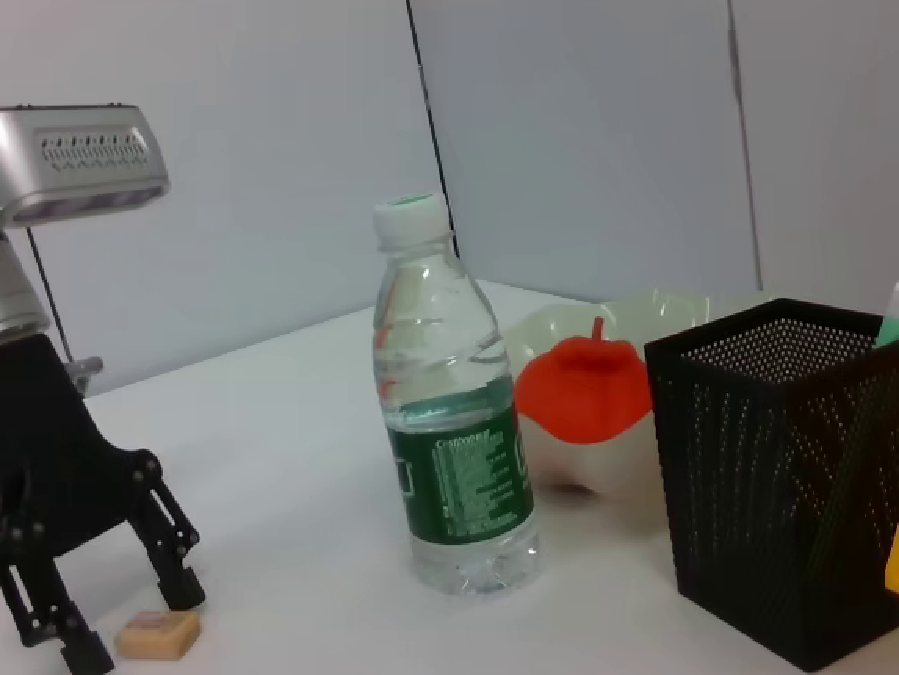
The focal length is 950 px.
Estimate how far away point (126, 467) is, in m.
0.431
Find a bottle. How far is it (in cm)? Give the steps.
Pixel: (440, 360)
Endpoints: (409, 196), (484, 593)
Apparent span = √((484 − 409)² + (593 − 196)²) = 404 px
Actual span ≈ 17.8 cm
Distance = focal length × actual span / apparent span = 950 × 17.8 / 404 = 41.9 cm
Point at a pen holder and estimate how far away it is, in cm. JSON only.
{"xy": [776, 398], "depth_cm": 31.2}
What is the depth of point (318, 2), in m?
0.907
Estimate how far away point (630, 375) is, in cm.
49.4
